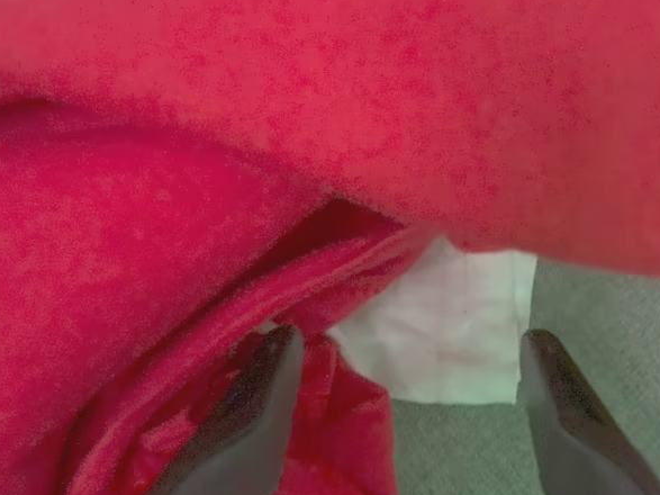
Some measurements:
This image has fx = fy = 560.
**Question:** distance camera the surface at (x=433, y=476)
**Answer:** 14.0 centimetres

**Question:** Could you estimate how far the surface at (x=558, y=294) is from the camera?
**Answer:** 14.7 centimetres

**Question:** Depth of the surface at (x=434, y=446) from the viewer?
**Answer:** 14.1 centimetres

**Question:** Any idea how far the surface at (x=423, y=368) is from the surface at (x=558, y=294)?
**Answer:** 4.4 centimetres

